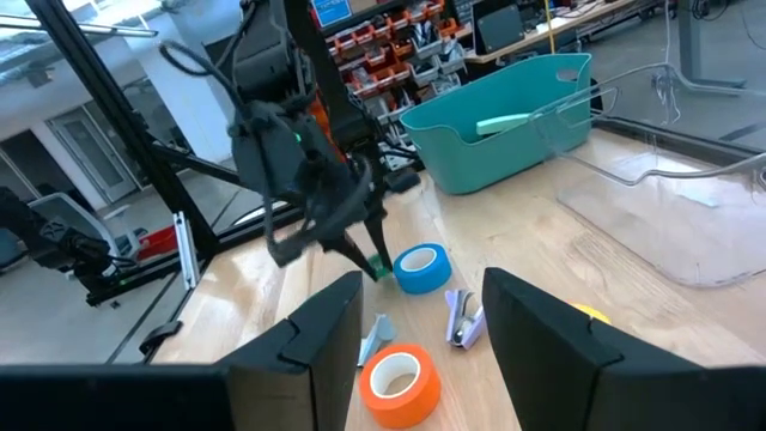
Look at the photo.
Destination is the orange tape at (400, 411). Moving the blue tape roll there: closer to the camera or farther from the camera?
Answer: closer
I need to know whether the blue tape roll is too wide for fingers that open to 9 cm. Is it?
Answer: No.
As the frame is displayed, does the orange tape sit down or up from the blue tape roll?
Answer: down
